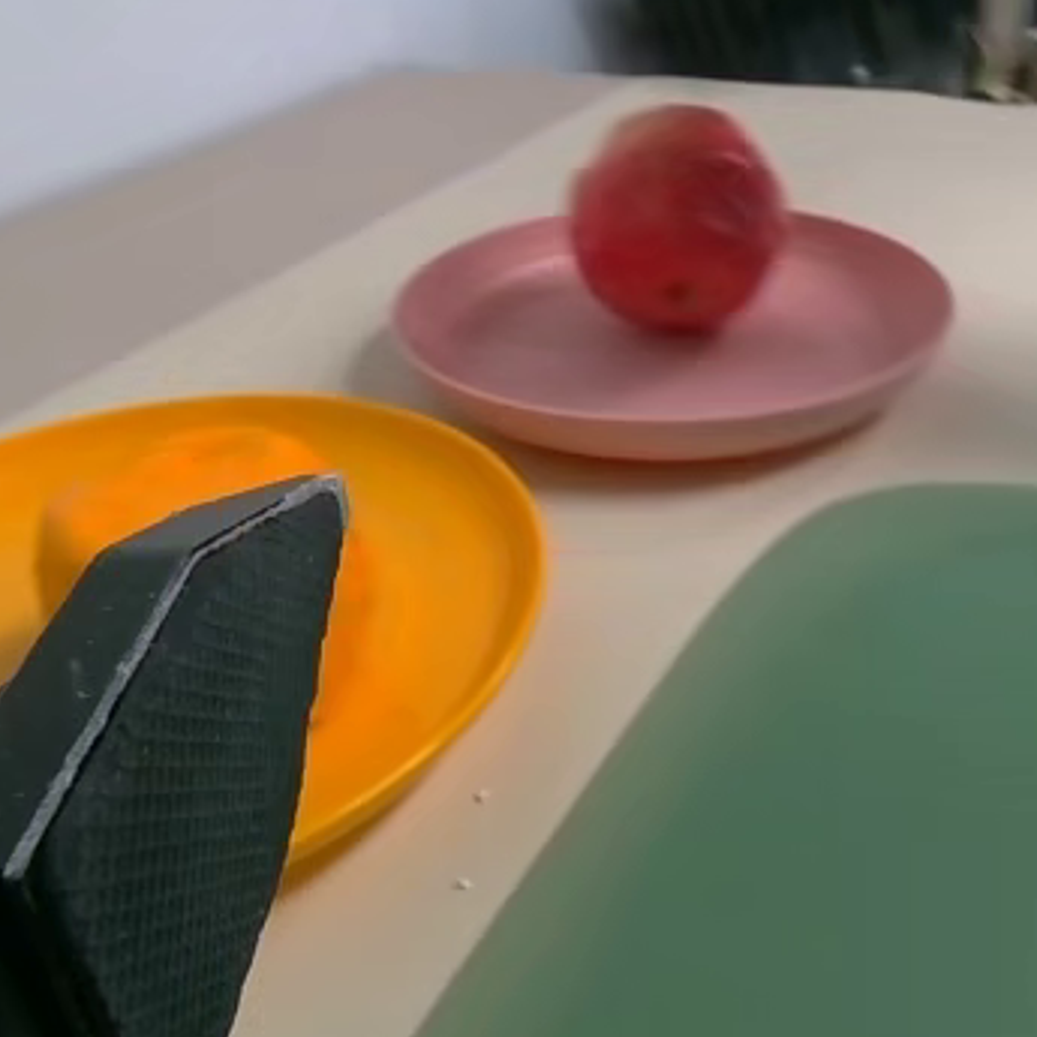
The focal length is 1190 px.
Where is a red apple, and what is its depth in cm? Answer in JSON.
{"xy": [680, 217], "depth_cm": 37.6}
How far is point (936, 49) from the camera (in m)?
0.317
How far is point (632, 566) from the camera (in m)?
0.311
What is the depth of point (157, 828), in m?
0.067
